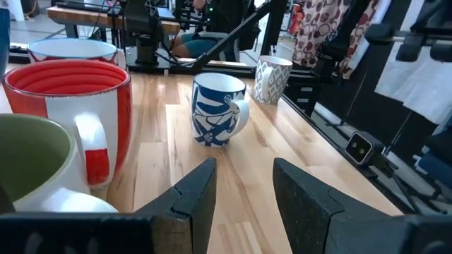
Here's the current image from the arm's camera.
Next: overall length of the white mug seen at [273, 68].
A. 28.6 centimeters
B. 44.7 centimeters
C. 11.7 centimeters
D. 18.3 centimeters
C

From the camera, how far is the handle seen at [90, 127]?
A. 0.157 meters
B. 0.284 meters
A

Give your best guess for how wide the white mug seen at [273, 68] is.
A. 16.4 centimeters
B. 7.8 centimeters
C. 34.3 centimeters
B

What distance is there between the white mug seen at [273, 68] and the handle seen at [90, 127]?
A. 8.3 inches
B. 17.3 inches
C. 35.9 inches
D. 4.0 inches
B

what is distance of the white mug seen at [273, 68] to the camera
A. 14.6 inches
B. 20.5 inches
B

